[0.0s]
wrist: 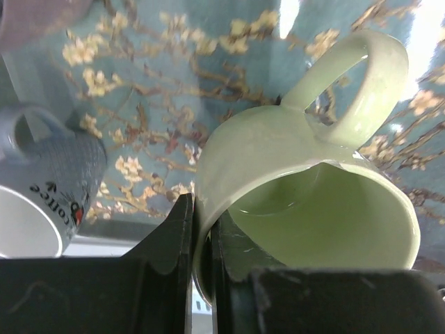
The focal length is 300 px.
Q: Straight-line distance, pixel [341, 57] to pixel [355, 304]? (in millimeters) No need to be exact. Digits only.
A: 110
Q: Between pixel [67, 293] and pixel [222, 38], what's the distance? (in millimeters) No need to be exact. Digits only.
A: 177
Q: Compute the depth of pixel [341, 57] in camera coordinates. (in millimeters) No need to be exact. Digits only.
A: 120
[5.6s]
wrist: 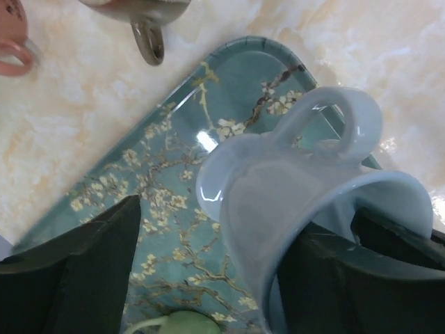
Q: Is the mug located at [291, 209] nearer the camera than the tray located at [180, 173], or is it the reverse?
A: mug
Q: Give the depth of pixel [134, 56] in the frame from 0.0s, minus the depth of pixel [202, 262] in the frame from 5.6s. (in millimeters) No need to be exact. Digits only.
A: -138
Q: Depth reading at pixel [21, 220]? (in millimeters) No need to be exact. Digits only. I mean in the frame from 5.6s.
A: 371
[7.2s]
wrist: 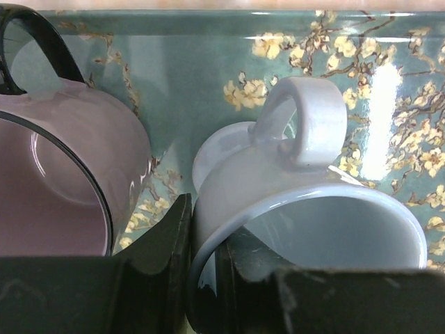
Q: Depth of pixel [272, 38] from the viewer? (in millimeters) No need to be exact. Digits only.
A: 169
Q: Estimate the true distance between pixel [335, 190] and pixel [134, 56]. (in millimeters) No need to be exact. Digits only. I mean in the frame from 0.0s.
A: 149
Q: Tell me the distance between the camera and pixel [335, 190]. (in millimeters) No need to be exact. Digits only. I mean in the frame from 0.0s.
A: 169
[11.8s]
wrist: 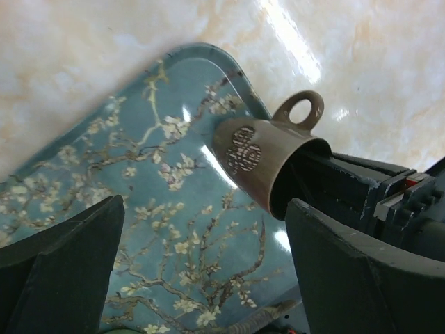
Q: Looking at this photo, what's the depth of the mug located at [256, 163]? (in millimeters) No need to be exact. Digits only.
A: 221
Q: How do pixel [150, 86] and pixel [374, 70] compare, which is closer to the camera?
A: pixel [150, 86]
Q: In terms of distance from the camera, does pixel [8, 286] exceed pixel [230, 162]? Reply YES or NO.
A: NO.
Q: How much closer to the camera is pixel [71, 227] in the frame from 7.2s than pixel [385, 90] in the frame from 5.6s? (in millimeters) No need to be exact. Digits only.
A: 61
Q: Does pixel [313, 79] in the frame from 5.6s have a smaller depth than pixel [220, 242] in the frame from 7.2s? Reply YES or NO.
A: NO.
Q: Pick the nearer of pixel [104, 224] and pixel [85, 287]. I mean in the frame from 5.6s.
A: pixel [85, 287]
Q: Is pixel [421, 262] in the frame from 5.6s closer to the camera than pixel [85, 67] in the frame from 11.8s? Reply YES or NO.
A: YES.
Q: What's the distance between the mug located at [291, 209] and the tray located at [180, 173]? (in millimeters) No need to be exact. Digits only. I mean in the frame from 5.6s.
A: 190
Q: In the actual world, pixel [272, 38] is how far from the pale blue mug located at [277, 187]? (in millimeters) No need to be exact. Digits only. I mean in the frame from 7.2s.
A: 108
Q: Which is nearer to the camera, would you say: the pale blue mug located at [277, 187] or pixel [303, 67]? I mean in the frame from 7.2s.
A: pale blue mug located at [277, 187]
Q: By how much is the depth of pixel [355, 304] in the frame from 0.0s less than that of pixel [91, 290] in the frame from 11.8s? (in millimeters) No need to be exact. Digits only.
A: 75
